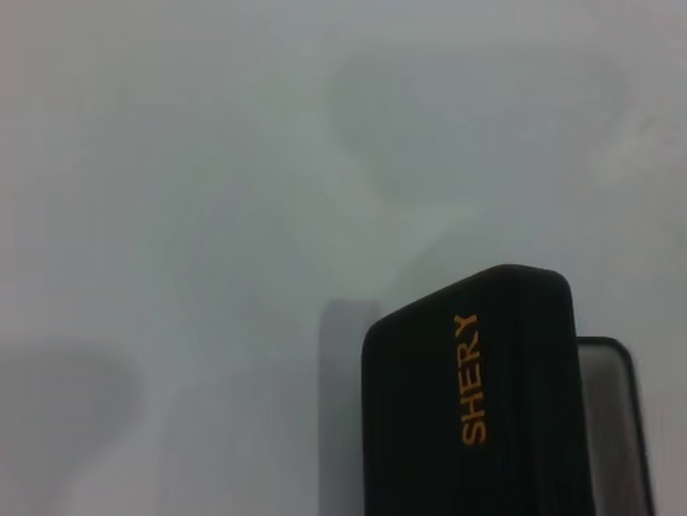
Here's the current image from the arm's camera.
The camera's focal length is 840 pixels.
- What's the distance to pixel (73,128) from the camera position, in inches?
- ~10.4 in
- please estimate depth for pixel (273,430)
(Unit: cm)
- ~23.4 cm
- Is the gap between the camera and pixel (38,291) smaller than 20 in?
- Yep
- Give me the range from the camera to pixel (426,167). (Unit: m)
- ~0.278 m
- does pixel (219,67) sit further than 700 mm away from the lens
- Nope
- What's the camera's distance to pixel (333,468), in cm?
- ~23.2 cm
